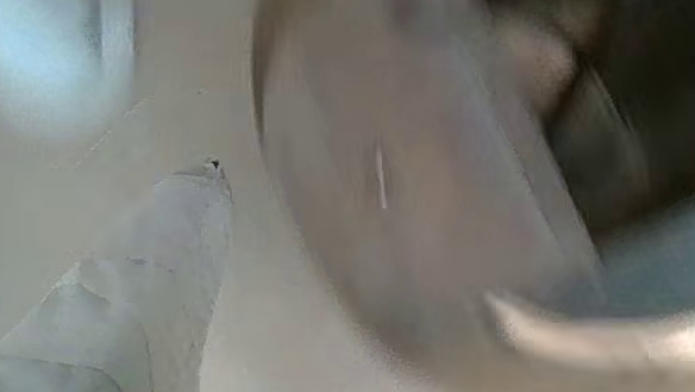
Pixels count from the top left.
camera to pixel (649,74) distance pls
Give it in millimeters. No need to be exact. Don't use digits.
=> three hundred forty millimetres
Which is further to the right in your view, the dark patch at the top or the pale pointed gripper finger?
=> The dark patch
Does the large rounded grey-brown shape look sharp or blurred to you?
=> It looks blurred.
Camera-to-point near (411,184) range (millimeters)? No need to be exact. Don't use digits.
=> three hundred twenty-three millimetres
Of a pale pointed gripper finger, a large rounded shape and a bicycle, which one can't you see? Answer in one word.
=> Bicycle
